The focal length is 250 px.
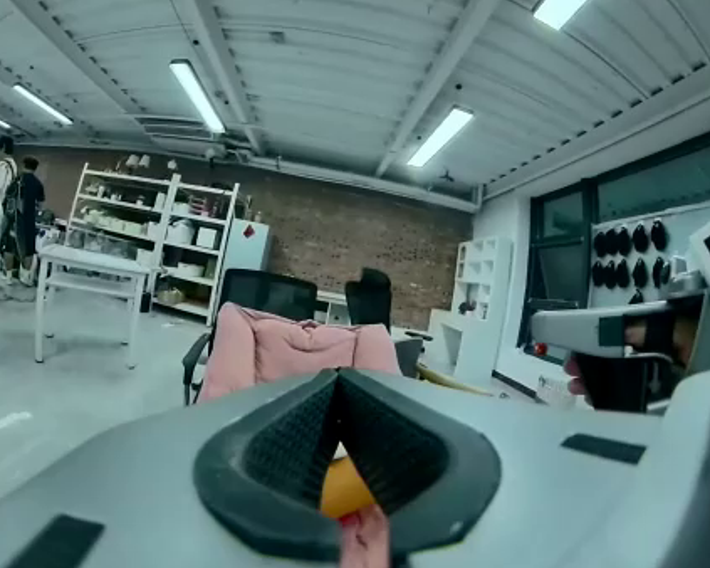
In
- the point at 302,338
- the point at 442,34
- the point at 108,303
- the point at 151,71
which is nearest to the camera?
the point at 302,338

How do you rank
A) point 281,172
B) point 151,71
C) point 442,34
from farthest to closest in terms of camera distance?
1. point 281,172
2. point 151,71
3. point 442,34

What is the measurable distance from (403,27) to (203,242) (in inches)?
127.86

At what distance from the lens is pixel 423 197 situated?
3.74 m

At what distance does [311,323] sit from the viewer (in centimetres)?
93.7

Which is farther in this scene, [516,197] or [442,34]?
[516,197]

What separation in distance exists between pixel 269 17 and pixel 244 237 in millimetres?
2495

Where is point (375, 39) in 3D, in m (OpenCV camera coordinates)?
(0.198, -1.854, 1.409)

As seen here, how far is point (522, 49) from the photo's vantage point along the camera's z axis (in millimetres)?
1210

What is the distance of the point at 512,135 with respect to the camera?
7.568ft

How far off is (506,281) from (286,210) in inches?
131.07

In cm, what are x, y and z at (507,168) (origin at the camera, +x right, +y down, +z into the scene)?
(217.5, -153.1, 305.0)

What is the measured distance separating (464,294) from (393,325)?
121.1 cm

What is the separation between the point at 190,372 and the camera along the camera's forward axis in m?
0.74

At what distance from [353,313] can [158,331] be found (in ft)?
7.21

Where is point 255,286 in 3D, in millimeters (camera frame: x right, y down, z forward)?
(-491, 21, 1211)

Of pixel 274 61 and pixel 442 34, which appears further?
pixel 274 61

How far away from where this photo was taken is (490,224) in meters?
3.67

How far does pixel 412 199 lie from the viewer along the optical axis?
4.00 metres

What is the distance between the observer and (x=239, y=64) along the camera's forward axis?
174.0cm

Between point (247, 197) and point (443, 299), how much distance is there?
356.0 cm

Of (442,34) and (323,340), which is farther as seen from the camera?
(442,34)

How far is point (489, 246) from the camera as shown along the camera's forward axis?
3296 millimetres
